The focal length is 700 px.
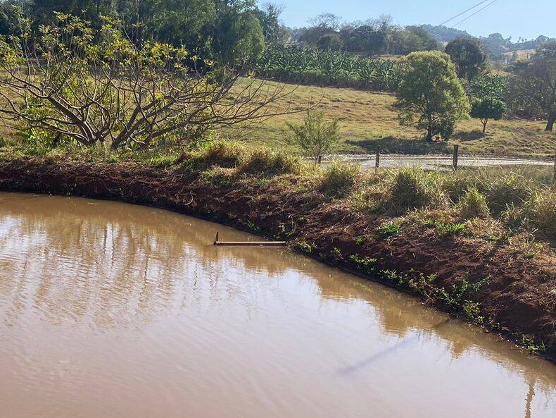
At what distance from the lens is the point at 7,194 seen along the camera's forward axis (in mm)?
16935

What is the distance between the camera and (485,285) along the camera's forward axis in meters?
10.2

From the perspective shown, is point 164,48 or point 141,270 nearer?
point 141,270

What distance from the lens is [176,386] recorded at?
22.1 feet

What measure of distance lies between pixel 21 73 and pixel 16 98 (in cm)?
769

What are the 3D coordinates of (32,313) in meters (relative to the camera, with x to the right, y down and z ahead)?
(-3.09, 1.31, 8.43)

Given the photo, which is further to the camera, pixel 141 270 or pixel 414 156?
pixel 414 156

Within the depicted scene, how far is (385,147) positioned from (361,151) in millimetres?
2101

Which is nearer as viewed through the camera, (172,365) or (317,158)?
(172,365)

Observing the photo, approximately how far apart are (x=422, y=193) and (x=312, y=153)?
1232cm

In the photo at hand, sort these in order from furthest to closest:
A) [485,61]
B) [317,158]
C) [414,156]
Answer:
[485,61]
[414,156]
[317,158]

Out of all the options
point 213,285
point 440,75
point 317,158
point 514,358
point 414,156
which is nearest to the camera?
point 514,358

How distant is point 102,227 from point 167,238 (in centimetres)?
156

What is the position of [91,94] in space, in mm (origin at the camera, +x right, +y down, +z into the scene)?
(-5360, -3272, 19544)

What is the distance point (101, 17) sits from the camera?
19699 millimetres

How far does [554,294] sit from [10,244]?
8676 millimetres

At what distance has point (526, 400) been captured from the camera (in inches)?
293

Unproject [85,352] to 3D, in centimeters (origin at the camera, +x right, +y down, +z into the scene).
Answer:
(-209, 155, 731)

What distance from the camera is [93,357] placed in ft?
23.6

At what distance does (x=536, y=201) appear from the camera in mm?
11575

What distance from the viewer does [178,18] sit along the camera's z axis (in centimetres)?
4473

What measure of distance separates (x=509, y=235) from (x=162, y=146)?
11292 mm

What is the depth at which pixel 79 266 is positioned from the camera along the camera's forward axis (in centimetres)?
1096
